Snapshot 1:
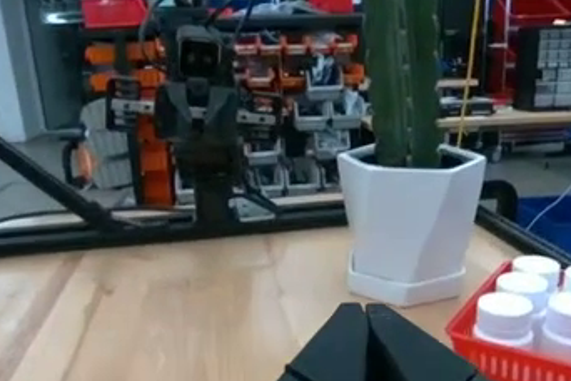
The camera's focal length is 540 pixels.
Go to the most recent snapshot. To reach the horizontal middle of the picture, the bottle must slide left.
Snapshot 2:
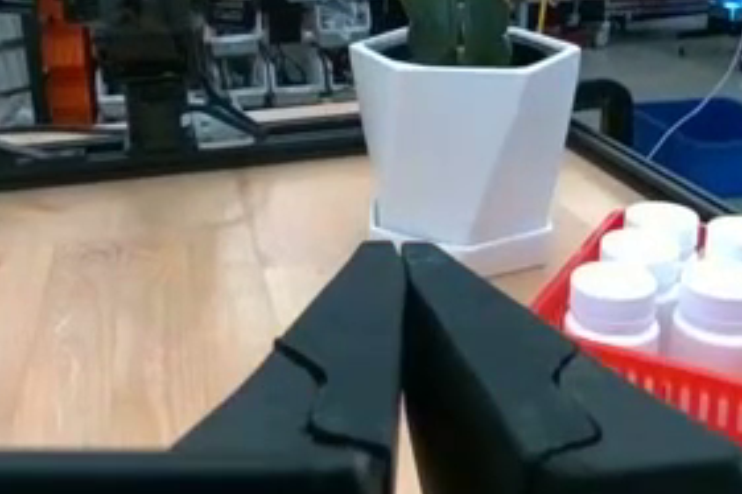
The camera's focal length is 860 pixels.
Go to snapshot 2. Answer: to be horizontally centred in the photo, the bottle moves left.
